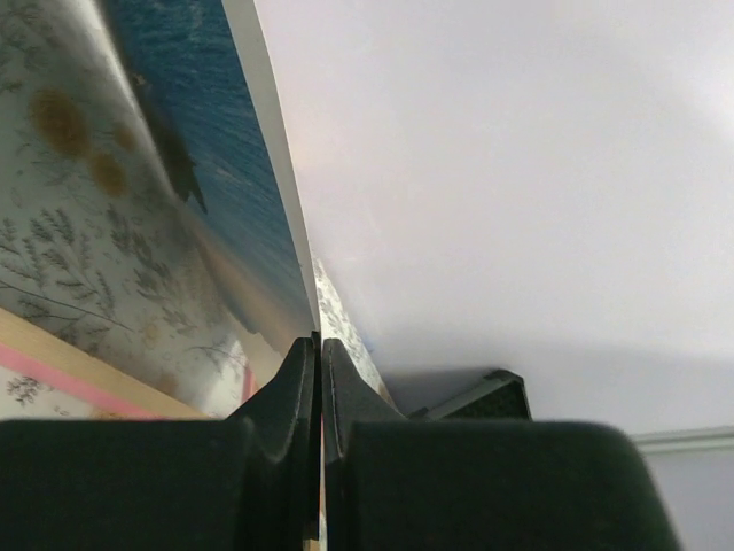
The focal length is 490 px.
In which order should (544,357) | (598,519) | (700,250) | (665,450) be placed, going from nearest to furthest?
(598,519)
(700,250)
(544,357)
(665,450)

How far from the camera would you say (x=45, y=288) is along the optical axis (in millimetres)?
242

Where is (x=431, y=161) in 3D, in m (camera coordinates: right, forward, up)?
(0.071, 0.556, 0.127)

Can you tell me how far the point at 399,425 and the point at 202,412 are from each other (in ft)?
1.13

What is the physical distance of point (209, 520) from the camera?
29mm

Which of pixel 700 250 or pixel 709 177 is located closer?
pixel 709 177

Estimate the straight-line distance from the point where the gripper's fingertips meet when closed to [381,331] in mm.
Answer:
617

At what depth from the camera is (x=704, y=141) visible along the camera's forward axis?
52.6 cm

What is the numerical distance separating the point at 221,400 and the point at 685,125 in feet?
1.68

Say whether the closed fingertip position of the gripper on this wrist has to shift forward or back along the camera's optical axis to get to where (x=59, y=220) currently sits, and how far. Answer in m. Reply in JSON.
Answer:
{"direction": "forward", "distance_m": 0.111}

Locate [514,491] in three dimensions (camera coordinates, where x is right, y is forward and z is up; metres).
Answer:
(0.009, 0.031, -0.014)

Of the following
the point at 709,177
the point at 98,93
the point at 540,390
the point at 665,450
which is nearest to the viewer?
the point at 98,93

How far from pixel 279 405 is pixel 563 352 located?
0.76 m

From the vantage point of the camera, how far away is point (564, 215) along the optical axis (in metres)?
0.59

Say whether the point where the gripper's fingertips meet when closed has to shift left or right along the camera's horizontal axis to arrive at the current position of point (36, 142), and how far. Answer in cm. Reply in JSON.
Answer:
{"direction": "left", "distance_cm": 16.6}

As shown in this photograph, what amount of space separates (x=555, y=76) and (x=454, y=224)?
0.20 metres

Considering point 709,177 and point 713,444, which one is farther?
point 713,444

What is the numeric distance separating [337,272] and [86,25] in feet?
1.41

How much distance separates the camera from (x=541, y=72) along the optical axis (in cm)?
48.4

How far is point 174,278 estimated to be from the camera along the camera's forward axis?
349 millimetres

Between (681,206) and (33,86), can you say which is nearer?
(33,86)

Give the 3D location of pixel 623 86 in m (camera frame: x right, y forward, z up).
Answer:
(0.243, 0.489, 0.180)

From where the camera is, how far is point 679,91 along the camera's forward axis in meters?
0.49

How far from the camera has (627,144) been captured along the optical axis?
530 millimetres

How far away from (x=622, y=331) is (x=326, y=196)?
0.47 m

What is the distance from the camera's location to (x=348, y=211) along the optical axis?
609mm

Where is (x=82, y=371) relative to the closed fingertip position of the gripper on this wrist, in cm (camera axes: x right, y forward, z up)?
(-12.6, 8.3, -2.7)
